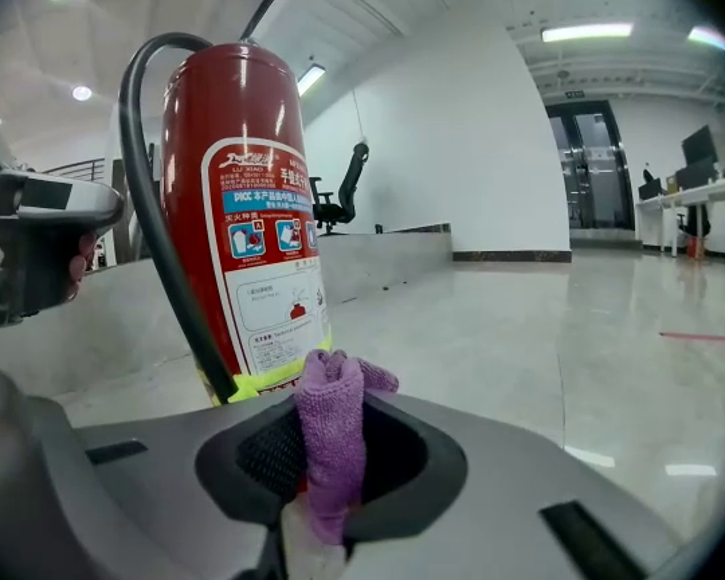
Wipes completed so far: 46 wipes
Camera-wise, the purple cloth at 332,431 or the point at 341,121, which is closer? The purple cloth at 332,431.
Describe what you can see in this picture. A gripper holds a purple cloth in front of a red fire extinguisher in a bright office with white walls, a shiny floor, a black chair and a desk in the background.
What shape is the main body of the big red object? It is a cylinder with a rounded top.
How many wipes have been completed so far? 46 wipes
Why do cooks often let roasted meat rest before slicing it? Resting helps the meat keep more of its juices when it is cut.
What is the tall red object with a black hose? It is a fire extinguisher.
